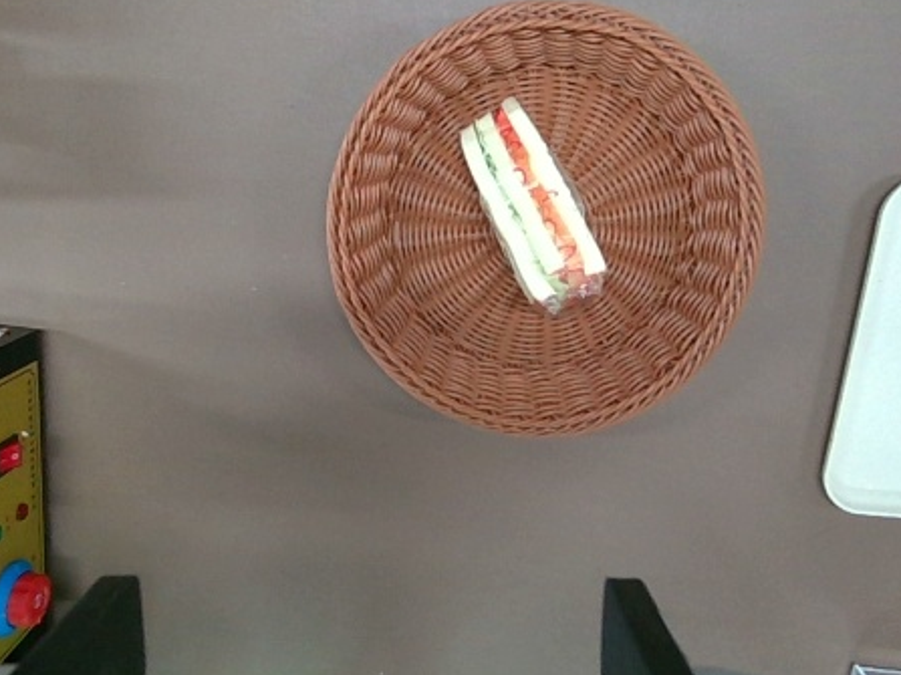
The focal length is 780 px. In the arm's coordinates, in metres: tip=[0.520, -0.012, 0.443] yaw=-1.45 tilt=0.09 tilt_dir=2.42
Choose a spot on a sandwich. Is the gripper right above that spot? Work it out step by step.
Sandwich: at (533, 208)
Going straight down, the gripper lands at: (455, 279)
Gap right in the image: about 0.051 m
Gap up in the image: about 0.057 m
Image right, in the arm's axes = (cos(yaw), sin(yaw)) = (cos(-1.45), sin(-1.45)) = (0.121, -0.993)
Image up, in the arm's axes = (-sin(yaw), cos(yaw)) = (0.993, 0.121)
Move = gap right * image right + gap up * image up = 0.051 * (0.121, -0.993) + 0.057 * (0.993, 0.121) = (0.063, -0.044) m
New position = tip + move = (0.520, -0.012) + (0.063, -0.044) = (0.583, -0.056) m
Length of the move = sqrt(0.063^2 + (-0.044)^2) = 0.077 m
Lined up (within 0.02 m)? 0.077 >= 0.02, so no
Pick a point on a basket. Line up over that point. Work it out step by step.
Basket: at (674, 319)
Going straight down, the gripper lands at: (455, 279)
Gap right in the image: about 0.158 m
Gap up in the image: about -0.027 m
Image right, in the arm's axes = (cos(yaw), sin(yaw)) = (cos(-1.45), sin(-1.45)) = (0.121, -0.993)
Image up, in the arm's axes = (-sin(yaw), cos(yaw)) = (0.993, 0.121)
Move = gap right * image right + gap up * image up = 0.158 * (0.121, -0.993) + (-0.027) * (0.993, 0.121) = (-0.008, -0.160) m
New position = tip + move = (0.520, -0.012) + (-0.008, -0.160) = (0.512, -0.172) m
Length of the move = sqrt((-0.008)^2 + (-0.160)^2) = 0.160 m
Already lined up (within 0.02 m)? 0.160 >= 0.02, so no
